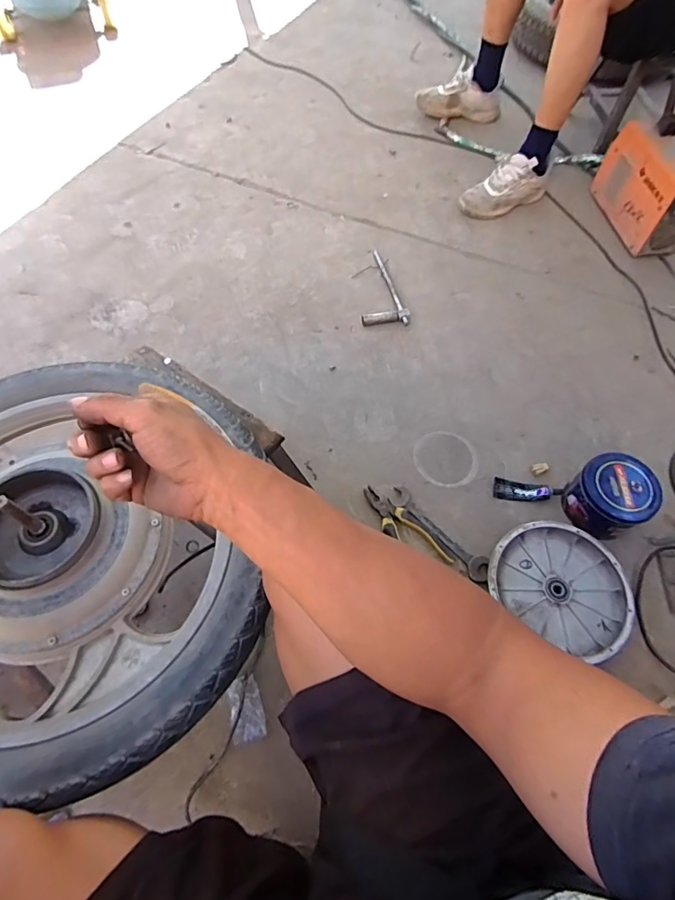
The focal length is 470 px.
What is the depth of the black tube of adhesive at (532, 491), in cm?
87.4
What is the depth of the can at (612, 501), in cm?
82.4
